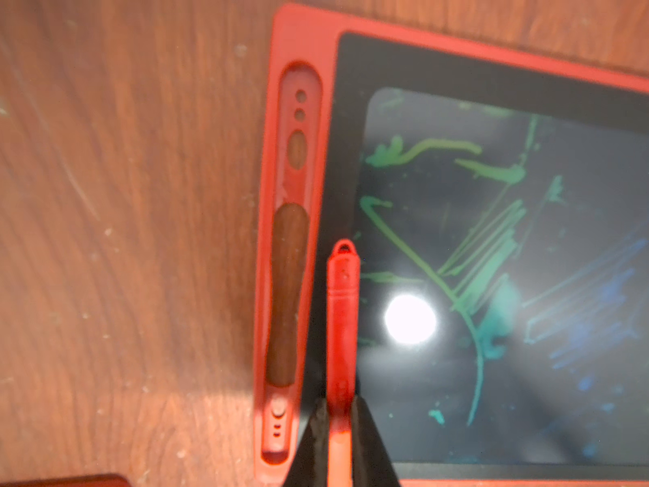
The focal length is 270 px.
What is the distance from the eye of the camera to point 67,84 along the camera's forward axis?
0.070 m

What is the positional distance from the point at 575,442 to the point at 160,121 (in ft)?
0.599

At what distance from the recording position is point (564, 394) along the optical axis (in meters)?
0.096

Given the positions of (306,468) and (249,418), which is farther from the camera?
(249,418)

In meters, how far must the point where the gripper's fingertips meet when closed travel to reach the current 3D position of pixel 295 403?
0.017

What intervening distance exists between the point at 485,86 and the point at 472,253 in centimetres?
4.2

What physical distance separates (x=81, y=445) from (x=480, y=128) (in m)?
0.168

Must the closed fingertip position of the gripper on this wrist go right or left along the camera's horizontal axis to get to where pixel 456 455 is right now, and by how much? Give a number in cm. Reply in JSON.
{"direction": "right", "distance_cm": 4.7}

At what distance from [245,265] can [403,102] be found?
6.1 cm

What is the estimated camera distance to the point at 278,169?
0.246 feet

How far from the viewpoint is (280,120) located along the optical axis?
0.236ft

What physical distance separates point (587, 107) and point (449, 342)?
0.074 metres

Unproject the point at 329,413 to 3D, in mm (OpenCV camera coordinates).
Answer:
(2, 52, 88)

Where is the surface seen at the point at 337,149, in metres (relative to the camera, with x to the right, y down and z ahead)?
(0.004, -0.023, 0.072)

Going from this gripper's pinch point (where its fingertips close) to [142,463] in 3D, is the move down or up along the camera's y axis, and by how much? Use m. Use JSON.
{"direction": "down", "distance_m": 0.028}

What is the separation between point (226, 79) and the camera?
69 mm

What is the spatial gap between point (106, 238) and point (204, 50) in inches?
2.17

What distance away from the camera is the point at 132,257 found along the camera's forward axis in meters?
0.084

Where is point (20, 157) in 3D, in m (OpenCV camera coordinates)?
(-0.077, -0.021, 0.075)

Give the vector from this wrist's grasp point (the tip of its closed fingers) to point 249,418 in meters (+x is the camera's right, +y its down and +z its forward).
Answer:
(-0.034, 0.008, 0.009)

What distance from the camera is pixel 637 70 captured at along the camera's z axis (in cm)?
6.7

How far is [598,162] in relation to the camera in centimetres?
7.2

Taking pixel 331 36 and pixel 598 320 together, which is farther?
pixel 598 320

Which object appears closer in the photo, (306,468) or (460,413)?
(306,468)

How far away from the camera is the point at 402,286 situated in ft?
0.271
